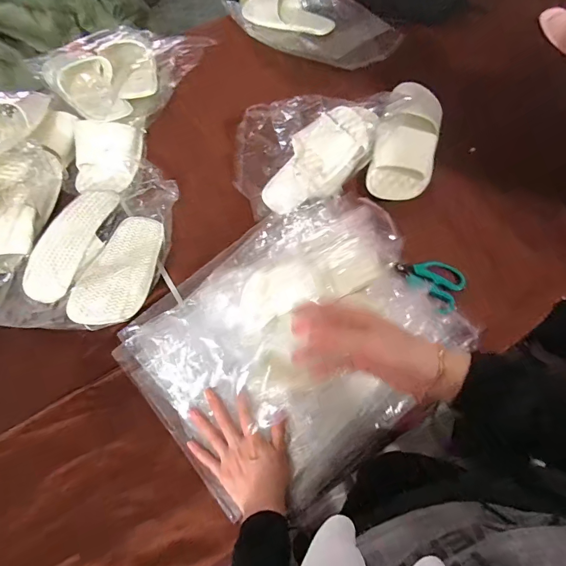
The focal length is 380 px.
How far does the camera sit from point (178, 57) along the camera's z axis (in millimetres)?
777

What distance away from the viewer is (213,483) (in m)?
0.511

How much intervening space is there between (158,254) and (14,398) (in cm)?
37.1

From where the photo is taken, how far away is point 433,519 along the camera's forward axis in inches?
13.96

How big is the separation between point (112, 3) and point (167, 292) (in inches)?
59.53

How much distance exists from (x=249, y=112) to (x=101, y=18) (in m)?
0.572

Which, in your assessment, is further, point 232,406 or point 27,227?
point 27,227

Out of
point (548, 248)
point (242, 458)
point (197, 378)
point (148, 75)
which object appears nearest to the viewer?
point (242, 458)

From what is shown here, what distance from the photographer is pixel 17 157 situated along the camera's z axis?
627mm

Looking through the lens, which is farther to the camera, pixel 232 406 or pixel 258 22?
pixel 258 22

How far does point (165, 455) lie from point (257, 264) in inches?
12.01

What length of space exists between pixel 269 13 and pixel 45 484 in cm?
104.0

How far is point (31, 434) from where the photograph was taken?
0.523m

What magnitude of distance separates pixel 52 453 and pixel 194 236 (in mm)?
390

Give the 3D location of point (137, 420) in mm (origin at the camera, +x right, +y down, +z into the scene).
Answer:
(-210, 198, 544)

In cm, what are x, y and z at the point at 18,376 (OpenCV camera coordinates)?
(-48.4, 17.1, 69.3)

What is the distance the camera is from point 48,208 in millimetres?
682

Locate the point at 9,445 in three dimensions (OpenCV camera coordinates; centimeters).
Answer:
(-36.2, 21.6, 50.2)

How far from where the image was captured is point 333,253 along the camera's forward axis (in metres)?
0.620

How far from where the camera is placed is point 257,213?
0.693 meters

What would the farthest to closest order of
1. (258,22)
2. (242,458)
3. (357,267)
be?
(258,22) > (357,267) > (242,458)

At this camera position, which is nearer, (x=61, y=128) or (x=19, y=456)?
(x=19, y=456)

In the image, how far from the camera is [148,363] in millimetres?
553
